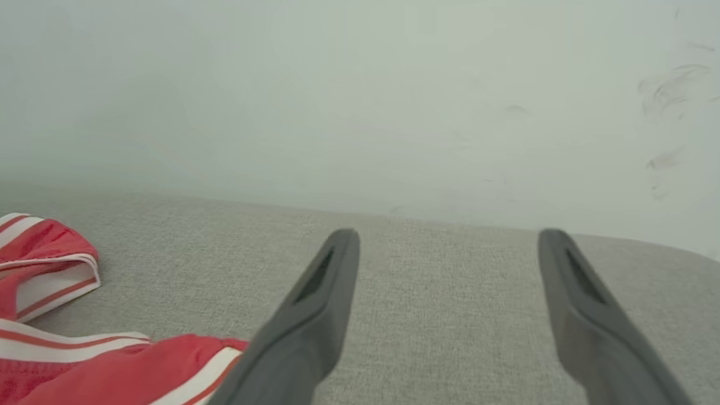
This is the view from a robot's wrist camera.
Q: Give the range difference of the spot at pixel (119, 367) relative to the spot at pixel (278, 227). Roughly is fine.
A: -0.20 m.
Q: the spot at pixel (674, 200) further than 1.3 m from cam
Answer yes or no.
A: No.
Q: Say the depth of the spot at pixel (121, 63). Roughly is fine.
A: 0.61 m.
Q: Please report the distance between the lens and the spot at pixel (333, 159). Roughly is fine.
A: 0.62 m.
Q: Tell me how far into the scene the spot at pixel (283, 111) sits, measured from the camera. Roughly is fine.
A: 0.60 m.
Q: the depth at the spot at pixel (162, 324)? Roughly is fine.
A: 0.28 m.
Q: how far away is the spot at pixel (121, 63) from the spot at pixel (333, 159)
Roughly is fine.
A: 0.28 m.
